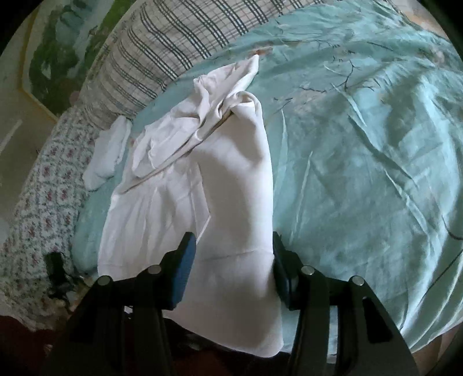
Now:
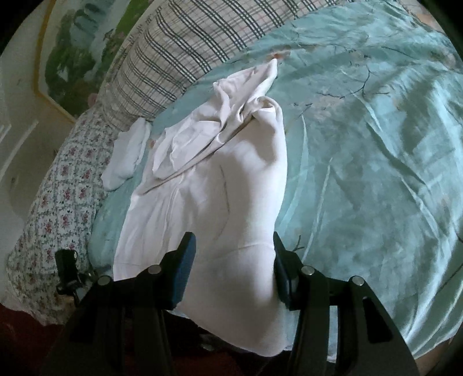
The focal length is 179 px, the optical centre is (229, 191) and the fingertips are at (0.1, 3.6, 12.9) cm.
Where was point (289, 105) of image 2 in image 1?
[269, 100]
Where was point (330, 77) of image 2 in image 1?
[312, 73]
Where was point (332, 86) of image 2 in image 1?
[314, 80]
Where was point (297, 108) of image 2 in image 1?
[277, 103]
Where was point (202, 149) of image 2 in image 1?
[181, 146]
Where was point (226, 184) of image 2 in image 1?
[204, 181]
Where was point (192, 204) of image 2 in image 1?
[170, 202]
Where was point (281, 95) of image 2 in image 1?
[262, 90]
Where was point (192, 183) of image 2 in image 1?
[170, 181]
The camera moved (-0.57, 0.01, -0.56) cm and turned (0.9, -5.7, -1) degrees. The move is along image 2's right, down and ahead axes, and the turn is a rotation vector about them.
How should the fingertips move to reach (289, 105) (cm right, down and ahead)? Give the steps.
Same point in image 1: (269, 100)
Lens distortion: too large to triangulate
Estimated depth: about 21.1 cm
Right of the camera: about 8.0 cm
Down from the camera: about -11.5 cm
Offset = (right, down, depth) - fingertips = (8.0, -11.5, 21.1) - (0.1, 3.6, 12.9) = (7.9, -15.1, 8.2) cm
Between the fingers? no
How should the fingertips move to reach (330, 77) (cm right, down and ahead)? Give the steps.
Same point in image 1: (312, 73)
Lens distortion: too large to triangulate
Estimated depth: about 17.8 cm
Right of the camera: about 13.8 cm
Down from the camera: about -15.4 cm
Offset = (right, down, depth) - fingertips = (13.8, -15.4, 17.8) - (0.1, 3.6, 12.9) = (13.7, -19.0, 4.9) cm
Between the fingers? no
